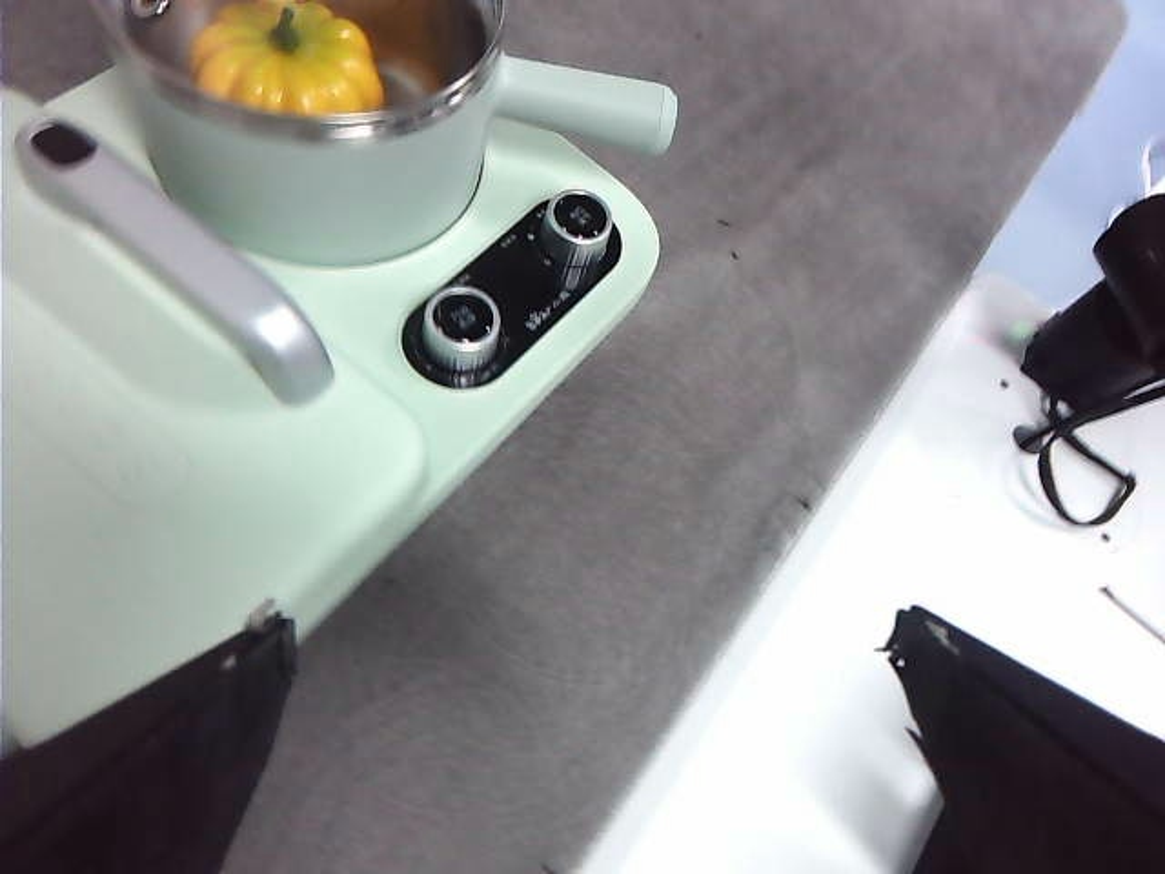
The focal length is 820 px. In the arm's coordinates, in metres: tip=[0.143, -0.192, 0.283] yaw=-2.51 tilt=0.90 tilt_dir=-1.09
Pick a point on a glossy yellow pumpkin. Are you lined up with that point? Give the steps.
Glossy yellow pumpkin: pixel (277, 55)
Spot straight below the gripper: (483, 817)
Gap right in the picture ~ -0.113 m
Gap up in the picture ~ 0.277 m
Picture right, in the arm's axes = (cos(yaw), sin(yaw)) = (cos(-2.51), sin(-2.51)) = (-0.807, -0.590)
Picture up, in the arm's axes = (-sin(yaw), cos(yaw)) = (0.590, -0.807)
Move = gap right * picture right + gap up * picture up = -0.113 * (-0.807, -0.590) + 0.277 * (0.590, -0.807) = (0.255, -0.157) m
Target = tip + move = (0.143, -0.192) + (0.255, -0.157) = (0.398, -0.349) m
Length of the move = sqrt(0.255**2 + (-0.157)**2) = 0.299 m
Lined up (within 0.02 m)? 0.299 >= 0.02, so no
